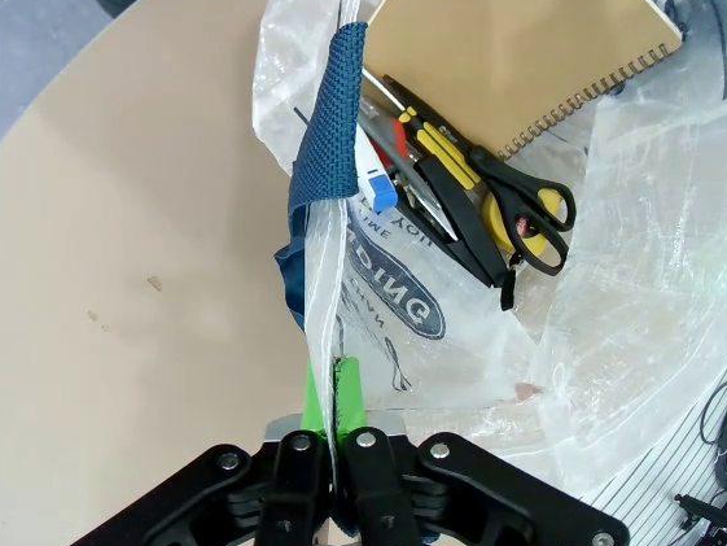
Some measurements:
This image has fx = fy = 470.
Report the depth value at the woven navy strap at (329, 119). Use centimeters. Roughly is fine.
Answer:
11 cm
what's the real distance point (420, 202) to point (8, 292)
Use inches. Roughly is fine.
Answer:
13 in
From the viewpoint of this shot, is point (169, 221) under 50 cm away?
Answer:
Yes
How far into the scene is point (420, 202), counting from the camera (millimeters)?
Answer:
211 mm
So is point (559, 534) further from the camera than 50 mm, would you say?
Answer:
Yes
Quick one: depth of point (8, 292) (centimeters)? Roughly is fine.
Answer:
31 cm
